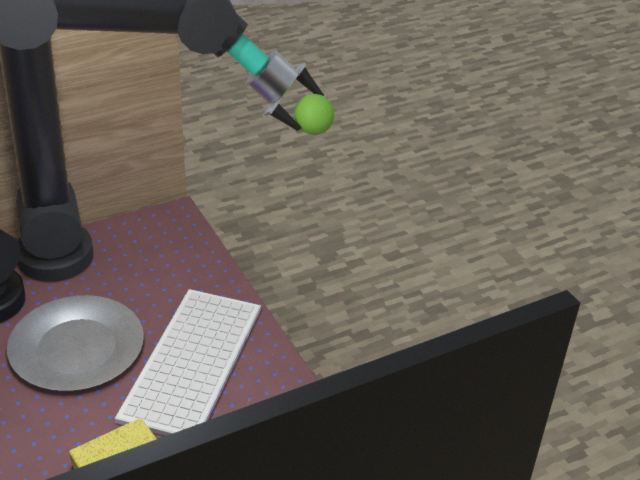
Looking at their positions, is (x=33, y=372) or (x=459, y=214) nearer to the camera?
(x=33, y=372)

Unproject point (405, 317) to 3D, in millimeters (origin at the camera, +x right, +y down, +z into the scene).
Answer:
(261, 236, 3056)

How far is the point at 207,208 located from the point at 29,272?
171.5cm

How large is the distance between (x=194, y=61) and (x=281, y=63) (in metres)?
2.590

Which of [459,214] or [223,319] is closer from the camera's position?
[223,319]

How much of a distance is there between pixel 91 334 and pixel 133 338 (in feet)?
0.241

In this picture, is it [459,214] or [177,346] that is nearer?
[177,346]

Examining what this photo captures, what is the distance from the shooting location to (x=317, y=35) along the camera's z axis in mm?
4424

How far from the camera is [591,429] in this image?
108.03 inches

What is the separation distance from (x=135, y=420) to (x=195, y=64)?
291.1cm

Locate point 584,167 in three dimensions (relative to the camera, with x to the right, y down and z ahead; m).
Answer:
(0.982, -0.269, 3.718)

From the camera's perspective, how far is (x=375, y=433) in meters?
0.897

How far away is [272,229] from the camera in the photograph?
11.018 feet

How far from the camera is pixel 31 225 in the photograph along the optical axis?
65.31 inches

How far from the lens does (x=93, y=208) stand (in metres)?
1.912

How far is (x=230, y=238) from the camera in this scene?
331.3 cm

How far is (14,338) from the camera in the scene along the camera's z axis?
5.275ft
